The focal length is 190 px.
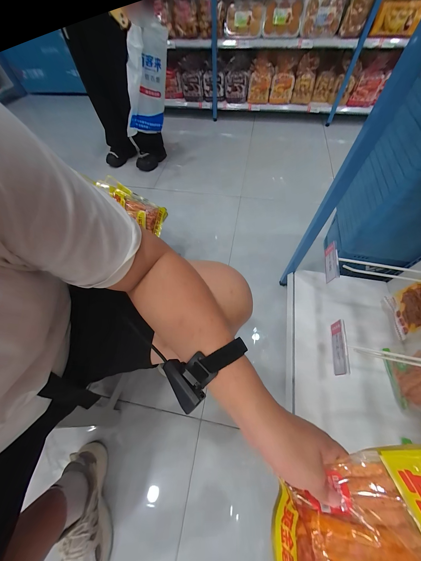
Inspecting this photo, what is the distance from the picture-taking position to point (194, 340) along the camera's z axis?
0.803 feet

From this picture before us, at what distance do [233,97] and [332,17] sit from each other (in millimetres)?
728

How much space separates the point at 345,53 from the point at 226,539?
277.6 centimetres

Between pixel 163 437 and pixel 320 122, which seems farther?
pixel 320 122

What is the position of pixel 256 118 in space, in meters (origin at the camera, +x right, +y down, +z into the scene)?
(0.394, -1.391, 1.654)

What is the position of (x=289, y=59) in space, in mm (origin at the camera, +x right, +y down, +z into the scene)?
(588, -1644, 1433)

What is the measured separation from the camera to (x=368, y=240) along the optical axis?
648 mm

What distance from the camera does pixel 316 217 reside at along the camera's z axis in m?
0.580

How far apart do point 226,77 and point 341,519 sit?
213.3 centimetres

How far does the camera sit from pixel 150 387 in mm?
696

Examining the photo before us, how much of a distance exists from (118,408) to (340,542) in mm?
674

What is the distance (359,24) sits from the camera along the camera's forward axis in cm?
123.9

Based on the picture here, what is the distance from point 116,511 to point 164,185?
1.498 m

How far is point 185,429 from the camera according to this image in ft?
2.134

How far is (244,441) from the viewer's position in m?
0.615

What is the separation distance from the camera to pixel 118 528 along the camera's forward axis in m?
0.530

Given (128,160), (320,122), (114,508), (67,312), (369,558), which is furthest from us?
(320,122)

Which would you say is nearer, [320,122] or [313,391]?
[313,391]

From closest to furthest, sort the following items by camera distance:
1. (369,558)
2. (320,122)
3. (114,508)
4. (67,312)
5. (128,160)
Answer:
(369,558), (67,312), (114,508), (128,160), (320,122)

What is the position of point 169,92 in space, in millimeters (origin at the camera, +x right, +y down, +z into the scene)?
(-315, -1458, 1496)

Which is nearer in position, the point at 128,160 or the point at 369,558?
the point at 369,558

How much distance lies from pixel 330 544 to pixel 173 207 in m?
1.402

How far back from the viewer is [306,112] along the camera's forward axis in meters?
1.578
